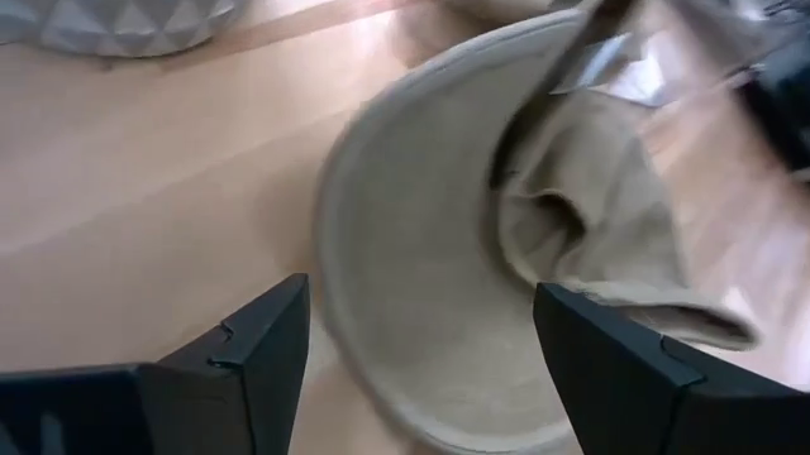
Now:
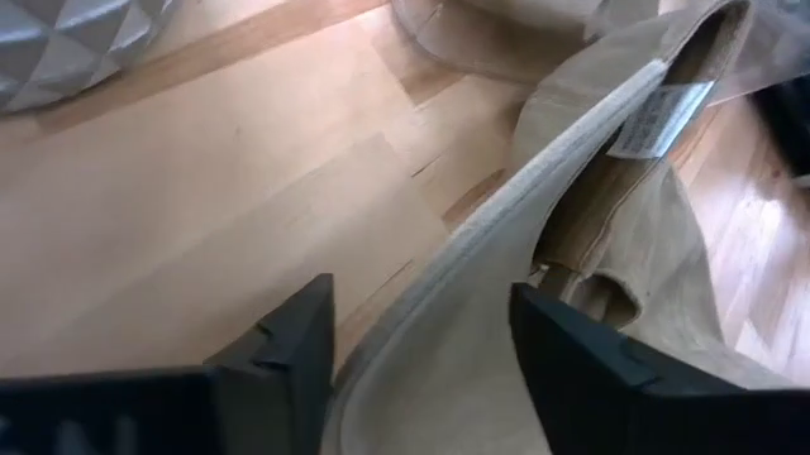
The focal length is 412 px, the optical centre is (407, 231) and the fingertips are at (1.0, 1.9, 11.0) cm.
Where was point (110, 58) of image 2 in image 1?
[207, 25]
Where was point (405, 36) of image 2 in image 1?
[410, 30]
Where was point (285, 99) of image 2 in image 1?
[320, 64]
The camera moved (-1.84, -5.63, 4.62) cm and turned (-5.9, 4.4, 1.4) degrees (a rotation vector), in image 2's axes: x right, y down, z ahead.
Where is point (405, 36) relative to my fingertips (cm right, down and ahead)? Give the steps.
Match in image 1: (410, 30)
Lens distortion: small
With the camera's turn undone = (410, 30) rotated by (5.9, -4.4, -1.4) degrees = (372, -26)
Disparity in y = -26 - 36 = -62 px
Pixels from centre = -26 - 231 = -257 px
Depth = (focal length * move down - pixels from centre * move ahead) / disparity = (412 * (-5.63) - (-257) * 4.62) / (-62) = (-2319.56 - (-1187.34)) / (-62) = -1132.22 / (-62) = 18.3 cm
Right of the camera = (x - centre x) * depth / focal length = (405 - 407) * 18.3 / 412 = -0.1 cm
Down from the camera = (y - centre y) * depth / focal length = (36 - 231) * 18.3 / 412 = -8.7 cm
From the fingertips = (right, down, depth) - fingertips = (-0.1, -8.7, 18.3) - (1.0, 1.9, 11.0) = (-1.1, -10.6, 7.3) cm
If I closed now, would that point be between the fingertips? no
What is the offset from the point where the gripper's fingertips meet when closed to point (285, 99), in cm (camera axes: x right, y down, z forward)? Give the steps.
Match in image 1: (320, 64)
Lens distortion: small
With the camera's turn undone = (320, 64) rotated by (5.9, -4.4, -1.4) degrees = (276, 11)
Disparity in y = 11 - 99 = -88 px
Pixels from centre = 11 - 231 = -220 px
Depth = (focal length * move down - pixels from centre * move ahead) / disparity = (412 * (-5.63) - (-220) * 4.62) / (-88) = (-2319.56 - (-1016.4)) / (-88) = -1303.16 / (-88) = 14.8 cm
Right of the camera = (x - centre x) * depth / focal length = (285 - 407) * 14.8 / 412 = -4.4 cm
Down from the camera = (y - centre y) * depth / focal length = (99 - 231) * 14.8 / 412 = -4.7 cm
From the fingertips = (right, down, depth) - fingertips = (-4.4, -4.7, 14.8) - (1.0, 1.9, 11.0) = (-5.4, -6.6, 3.8) cm
If I closed now, would that point be between the fingertips? no
